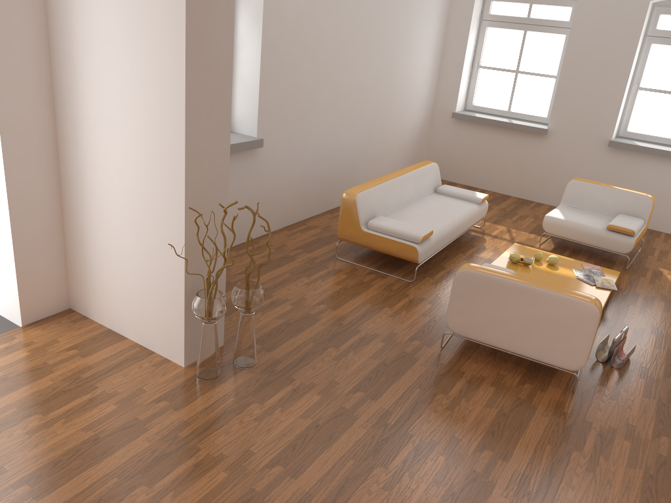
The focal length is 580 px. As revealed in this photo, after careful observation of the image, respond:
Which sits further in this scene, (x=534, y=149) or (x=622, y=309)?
(x=534, y=149)

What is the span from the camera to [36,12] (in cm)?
332

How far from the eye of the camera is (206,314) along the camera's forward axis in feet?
10.7

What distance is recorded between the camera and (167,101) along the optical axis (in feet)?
9.96

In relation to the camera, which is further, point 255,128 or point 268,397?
point 255,128

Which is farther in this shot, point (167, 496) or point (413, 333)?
point (413, 333)

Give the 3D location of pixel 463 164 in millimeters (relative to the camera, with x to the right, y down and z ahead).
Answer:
(1866, -1264, 8463)

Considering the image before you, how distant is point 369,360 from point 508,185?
5149mm

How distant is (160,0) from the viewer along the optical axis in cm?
288

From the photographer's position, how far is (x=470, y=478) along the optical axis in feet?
9.59

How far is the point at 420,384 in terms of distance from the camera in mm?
3643

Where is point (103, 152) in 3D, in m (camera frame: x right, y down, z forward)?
(-1.37, -0.59, 3.43)

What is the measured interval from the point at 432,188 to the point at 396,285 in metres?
1.93

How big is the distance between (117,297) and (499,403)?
2.49 meters

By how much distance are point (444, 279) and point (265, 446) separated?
8.89 ft

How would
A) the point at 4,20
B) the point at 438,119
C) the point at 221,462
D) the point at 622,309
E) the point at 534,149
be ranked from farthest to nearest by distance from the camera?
the point at 438,119 → the point at 534,149 → the point at 622,309 → the point at 4,20 → the point at 221,462

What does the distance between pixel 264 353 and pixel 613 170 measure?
5664 mm

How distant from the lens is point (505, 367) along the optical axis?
3.93 m

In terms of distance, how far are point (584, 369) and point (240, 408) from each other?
93.7 inches

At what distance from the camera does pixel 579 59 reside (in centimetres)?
729

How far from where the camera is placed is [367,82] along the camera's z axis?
22.0ft

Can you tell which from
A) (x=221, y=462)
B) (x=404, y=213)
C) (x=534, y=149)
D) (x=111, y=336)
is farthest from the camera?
(x=534, y=149)

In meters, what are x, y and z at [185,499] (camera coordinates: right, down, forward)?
(-0.68, 1.12, 2.62)
